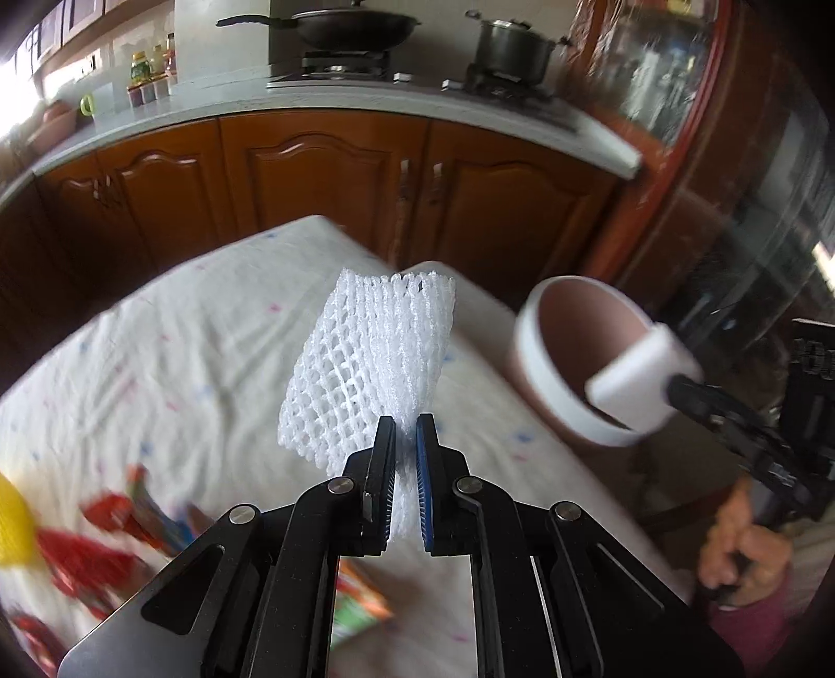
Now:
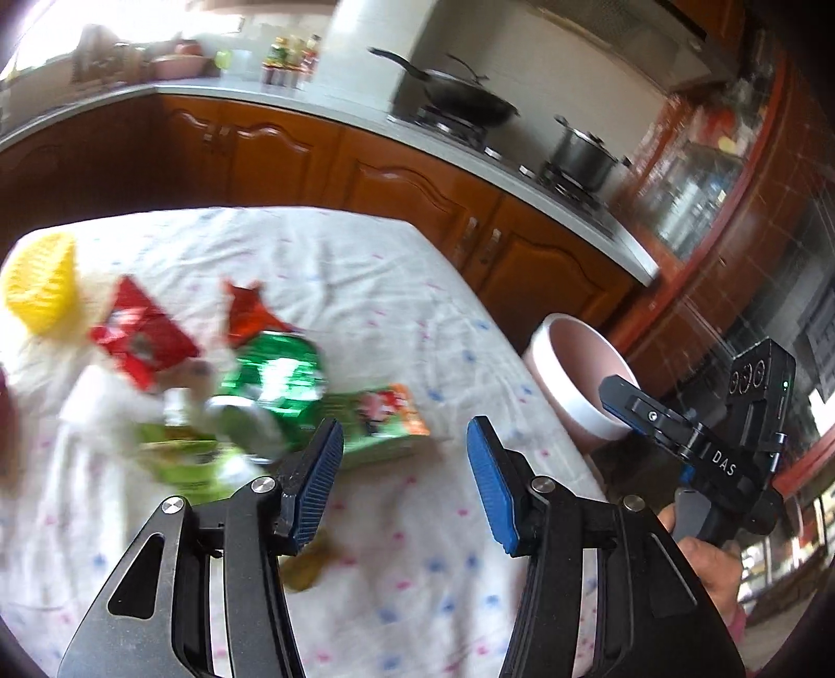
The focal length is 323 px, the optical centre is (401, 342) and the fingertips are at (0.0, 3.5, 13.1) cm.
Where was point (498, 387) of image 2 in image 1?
[481, 455]
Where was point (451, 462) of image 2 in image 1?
[436, 595]
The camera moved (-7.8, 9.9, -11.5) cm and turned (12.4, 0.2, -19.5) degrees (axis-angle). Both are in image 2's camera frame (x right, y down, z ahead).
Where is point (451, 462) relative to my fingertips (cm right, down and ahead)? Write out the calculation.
Match in image 1: (436, 595)
Lens distortion: too large to triangulate
Depth ≈ 23.7 cm
Right of the camera ≈ 3.8 cm
Down from the camera ≈ 9.3 cm
Offset = (right, down, depth) - fingertips = (3.8, 9.3, 23.7) - (0.0, 3.5, 13.1) = (3.8, 5.8, 10.6) cm
Would the fingertips close on that exact spot? no
